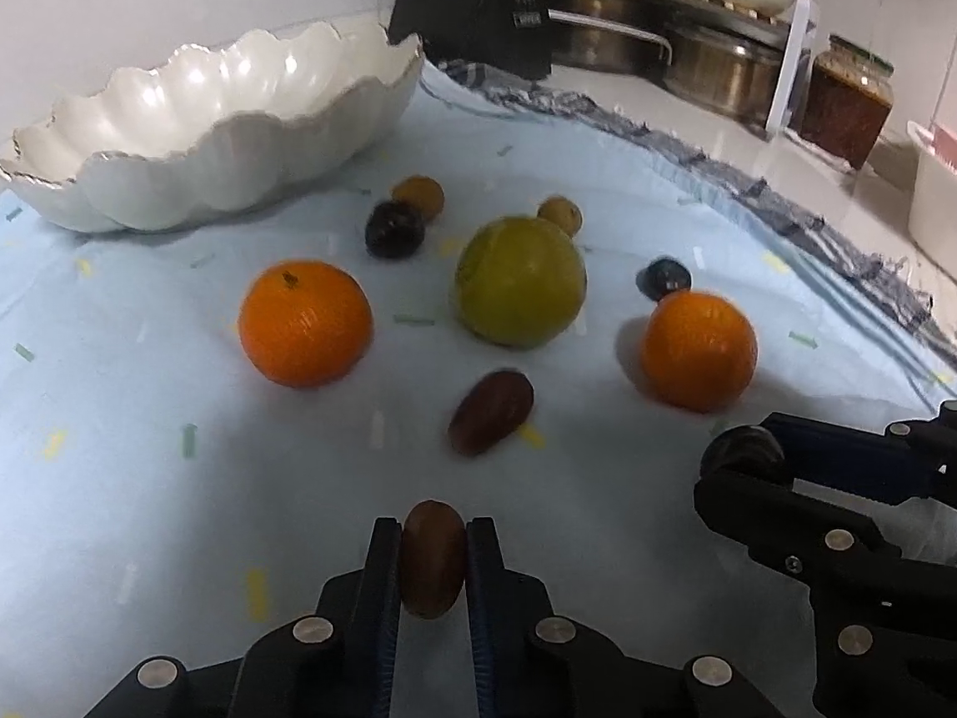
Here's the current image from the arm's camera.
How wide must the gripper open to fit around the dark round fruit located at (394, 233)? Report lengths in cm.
approximately 2.6 centimeters
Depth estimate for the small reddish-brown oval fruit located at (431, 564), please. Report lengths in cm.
approximately 11.3 centimeters
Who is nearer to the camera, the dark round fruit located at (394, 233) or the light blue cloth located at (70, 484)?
the light blue cloth
